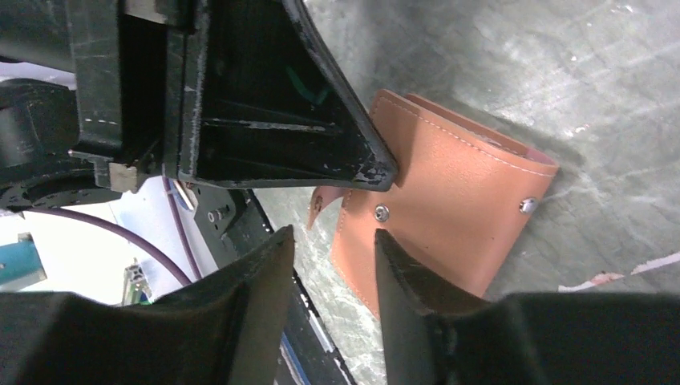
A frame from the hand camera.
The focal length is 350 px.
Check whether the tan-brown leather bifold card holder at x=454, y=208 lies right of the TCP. Yes.
